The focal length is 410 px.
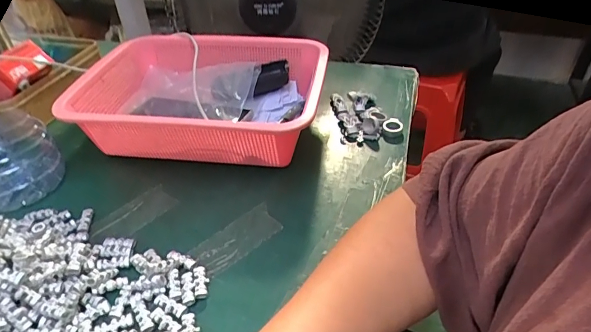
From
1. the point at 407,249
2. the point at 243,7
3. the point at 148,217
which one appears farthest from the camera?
the point at 243,7

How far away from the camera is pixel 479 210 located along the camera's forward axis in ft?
0.904

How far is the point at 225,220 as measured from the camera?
426mm

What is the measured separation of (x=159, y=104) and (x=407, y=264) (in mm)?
365

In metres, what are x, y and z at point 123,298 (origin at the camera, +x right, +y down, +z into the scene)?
(-0.149, 0.115, 0.351)

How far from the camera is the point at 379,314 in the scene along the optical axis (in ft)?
0.907

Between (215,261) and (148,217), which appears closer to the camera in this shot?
(215,261)

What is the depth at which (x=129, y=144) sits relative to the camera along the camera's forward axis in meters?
0.473

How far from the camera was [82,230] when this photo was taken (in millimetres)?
409

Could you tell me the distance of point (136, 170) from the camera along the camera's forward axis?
49.4 centimetres

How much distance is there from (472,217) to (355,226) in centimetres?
8.9

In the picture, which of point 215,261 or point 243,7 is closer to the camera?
point 215,261

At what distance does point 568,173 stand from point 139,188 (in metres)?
0.411

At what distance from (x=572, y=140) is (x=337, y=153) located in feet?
0.968

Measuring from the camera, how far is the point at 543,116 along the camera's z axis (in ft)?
7.171

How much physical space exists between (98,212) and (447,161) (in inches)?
14.00

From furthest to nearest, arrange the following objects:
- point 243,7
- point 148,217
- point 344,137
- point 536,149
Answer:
1. point 243,7
2. point 344,137
3. point 148,217
4. point 536,149

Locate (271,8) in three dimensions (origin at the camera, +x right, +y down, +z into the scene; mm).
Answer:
(-37, -247, 637)

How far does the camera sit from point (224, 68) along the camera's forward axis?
531 mm

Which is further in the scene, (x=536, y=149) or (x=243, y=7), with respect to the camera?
(x=243, y=7)

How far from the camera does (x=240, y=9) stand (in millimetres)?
655

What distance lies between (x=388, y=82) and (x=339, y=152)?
0.189 meters

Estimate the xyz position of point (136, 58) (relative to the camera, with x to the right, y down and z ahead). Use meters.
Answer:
(-0.224, -0.151, 0.571)
